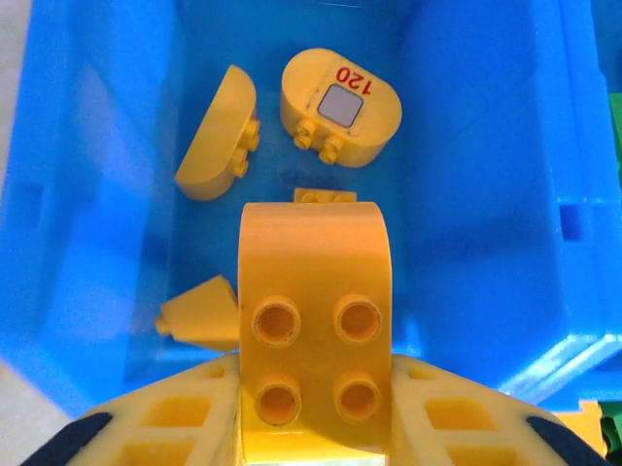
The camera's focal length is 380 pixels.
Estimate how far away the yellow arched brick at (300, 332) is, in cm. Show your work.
Actual span ≈ 3.0 cm
Edge pixels: (240, 333), (390, 331)
Apparent span = √((390 − 240)² + (333 − 331)²) = 150 px
Depth = focal length × actual span ÷ apparent span = 380 × 3.0 ÷ 150 = 7.6 cm
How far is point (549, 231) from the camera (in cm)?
10.6
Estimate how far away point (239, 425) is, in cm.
6.1
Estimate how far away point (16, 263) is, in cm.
8.6
